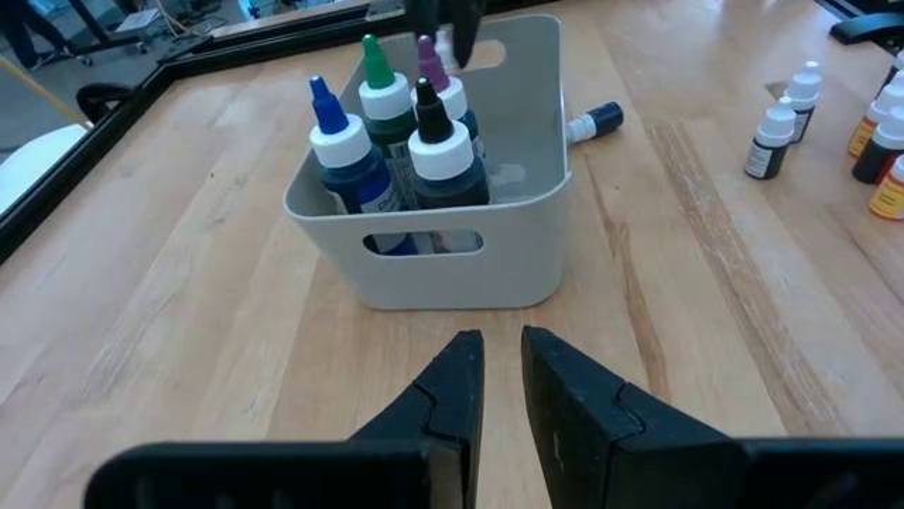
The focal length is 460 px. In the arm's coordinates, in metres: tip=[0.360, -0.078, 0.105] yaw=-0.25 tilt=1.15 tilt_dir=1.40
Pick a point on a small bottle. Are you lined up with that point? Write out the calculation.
Small bottle: at (777, 126)
Going straight down, the gripper lands at: (524, 498)
Gap right in the image ≈ 0.162 m
Gap up in the image ≈ 0.170 m
Image right, in the arm's axes = (cos(yaw), sin(yaw)) = (cos(-0.25), sin(-0.25)) = (0.969, -0.247)
Image up, in the arm's axes = (-sin(yaw), cos(yaw)) = (0.247, 0.969)
Move = gap right · image right + gap up · image up = 0.162 · (0.969, -0.247) + 0.170 · (0.247, 0.969) = (0.199, 0.125) m
New position = tip + move = (0.360, -0.078) + (0.199, 0.125) = (0.559, 0.047) m
Length of the move = √(0.199² + 0.125²) = 0.235 m
Lined up (within 0.02 m)? 0.235 ≥ 0.02, so no
